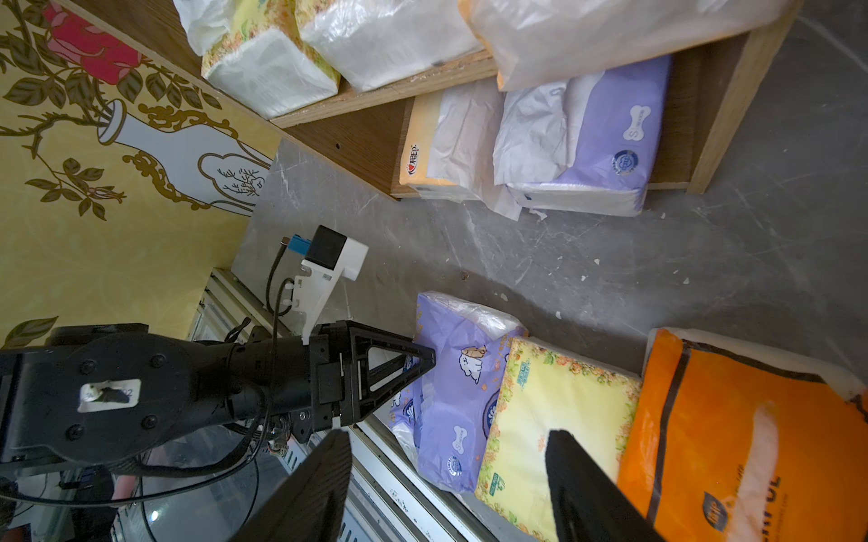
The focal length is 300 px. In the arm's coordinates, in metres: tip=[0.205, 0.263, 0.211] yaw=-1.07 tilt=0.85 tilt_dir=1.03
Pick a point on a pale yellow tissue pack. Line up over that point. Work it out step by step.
Pale yellow tissue pack: pixel (562, 390)
Where the gripper would land: (549, 393)
Gap right in the picture ~ 0.010 m
Gap up in the picture ~ 0.003 m
Picture right, in the arm's axes = (cos(yaw), sin(yaw)) = (cos(-1.07), sin(-1.07)) = (0.480, -0.877)
Picture up, in the arm's axes = (-sin(yaw), cos(yaw)) = (0.877, 0.480)
Move = gap right * picture right + gap up * picture up = 0.010 * (0.480, -0.877) + 0.003 * (0.877, 0.480) = (0.007, -0.007) m
New position = tip + move = (0.205, 0.263) + (0.007, -0.007) = (0.212, 0.256) m
Length of the move = sqrt(0.007**2 + (-0.007)**2) = 0.010 m
Already lined up (within 0.02 m)? 0.010 < 0.02, so yes
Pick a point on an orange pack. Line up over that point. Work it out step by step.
Orange pack: pixel (746, 460)
Where the gripper would land: (549, 393)
Gap right in the picture ~ 0.097 m
Gap up in the picture ~ -0.020 m
Picture right, in the arm's axes = (cos(yaw), sin(yaw)) = (cos(-1.07), sin(-1.07)) = (0.480, -0.877)
Picture up, in the arm's axes = (-sin(yaw), cos(yaw)) = (0.877, 0.480)
Move = gap right * picture right + gap up * picture up = 0.097 * (0.480, -0.877) + (-0.020) * (0.877, 0.480) = (0.029, -0.095) m
New position = tip + move = (0.205, 0.263) + (0.029, -0.095) = (0.234, 0.168) m
Length of the move = sqrt(0.029**2 + (-0.095)**2) = 0.099 m
Already lined up (within 0.02 m)? 0.099 >= 0.02, so no
